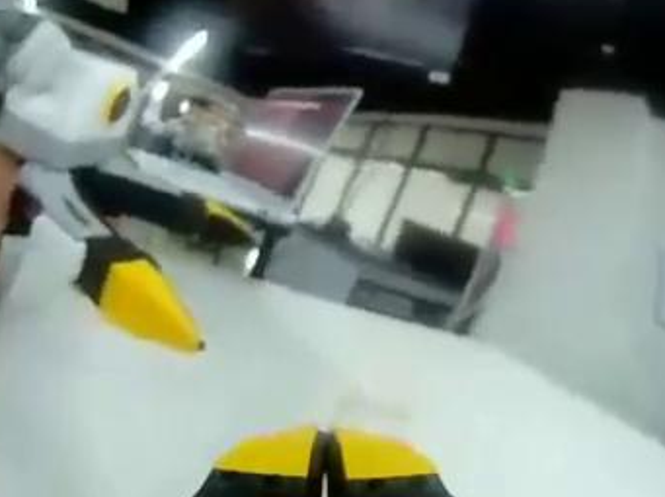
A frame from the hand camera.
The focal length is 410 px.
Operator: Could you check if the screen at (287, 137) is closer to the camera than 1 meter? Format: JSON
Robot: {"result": true}
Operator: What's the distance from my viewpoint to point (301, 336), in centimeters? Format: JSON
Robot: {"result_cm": 55.0}
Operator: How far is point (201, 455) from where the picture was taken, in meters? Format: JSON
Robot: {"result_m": 0.219}
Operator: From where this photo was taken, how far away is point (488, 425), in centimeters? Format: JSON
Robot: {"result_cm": 48.4}
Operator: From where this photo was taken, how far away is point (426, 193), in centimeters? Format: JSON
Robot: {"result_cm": 429.9}
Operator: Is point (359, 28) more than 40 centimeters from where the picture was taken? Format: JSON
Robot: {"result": true}
